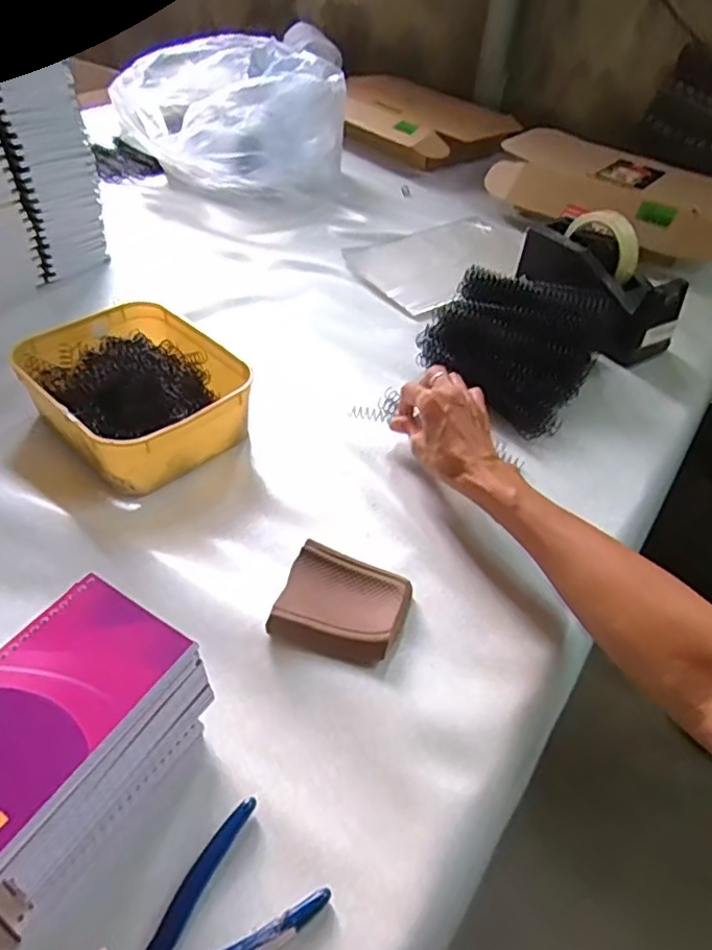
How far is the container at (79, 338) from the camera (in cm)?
57.2
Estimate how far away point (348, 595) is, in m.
0.438
